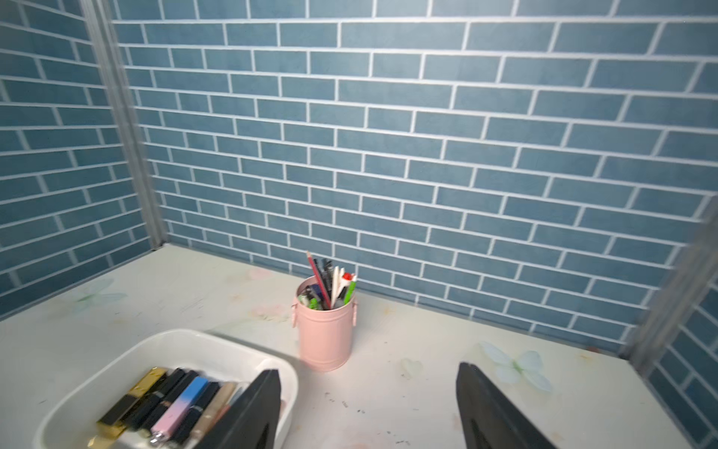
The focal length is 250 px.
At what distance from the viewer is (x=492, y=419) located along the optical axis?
7.0 cm

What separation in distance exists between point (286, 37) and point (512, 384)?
2.342 feet

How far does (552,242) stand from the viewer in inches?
18.18

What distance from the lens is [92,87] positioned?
58.2 centimetres

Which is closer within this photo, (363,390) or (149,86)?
(363,390)

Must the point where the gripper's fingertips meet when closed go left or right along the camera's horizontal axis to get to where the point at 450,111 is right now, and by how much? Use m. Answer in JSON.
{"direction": "right", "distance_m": 0.155}

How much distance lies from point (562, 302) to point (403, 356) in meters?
0.327

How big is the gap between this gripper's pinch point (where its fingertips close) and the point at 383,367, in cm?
38.6

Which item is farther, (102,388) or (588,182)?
(588,182)

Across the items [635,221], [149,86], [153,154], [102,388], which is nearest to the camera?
[102,388]

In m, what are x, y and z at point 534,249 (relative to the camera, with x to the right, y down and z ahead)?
(0.324, 0.029, 0.477)

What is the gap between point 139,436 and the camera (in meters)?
0.328

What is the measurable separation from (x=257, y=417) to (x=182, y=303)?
58.9cm

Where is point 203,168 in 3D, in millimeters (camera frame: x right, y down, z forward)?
(-424, -160, 672)

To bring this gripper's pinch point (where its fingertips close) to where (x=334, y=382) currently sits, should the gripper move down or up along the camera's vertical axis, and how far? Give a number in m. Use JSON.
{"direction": "down", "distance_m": 0.176}

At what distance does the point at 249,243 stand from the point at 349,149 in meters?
0.397

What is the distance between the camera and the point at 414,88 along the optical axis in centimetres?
45.0

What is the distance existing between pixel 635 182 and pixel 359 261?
0.512 m

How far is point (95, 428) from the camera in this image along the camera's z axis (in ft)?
1.055

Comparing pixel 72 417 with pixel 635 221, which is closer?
pixel 72 417

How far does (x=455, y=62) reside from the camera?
416mm

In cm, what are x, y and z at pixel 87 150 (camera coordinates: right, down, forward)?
(-64.9, -18.0, 59.5)

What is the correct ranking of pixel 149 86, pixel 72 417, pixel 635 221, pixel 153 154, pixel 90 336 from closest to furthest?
1. pixel 72 417
2. pixel 635 221
3. pixel 90 336
4. pixel 149 86
5. pixel 153 154

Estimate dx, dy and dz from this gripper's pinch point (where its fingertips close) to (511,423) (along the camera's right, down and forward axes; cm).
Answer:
(3.8, -0.5, -3.0)

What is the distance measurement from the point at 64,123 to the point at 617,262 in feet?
3.706

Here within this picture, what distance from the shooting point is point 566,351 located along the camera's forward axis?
50.9 centimetres

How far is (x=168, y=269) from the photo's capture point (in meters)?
0.647
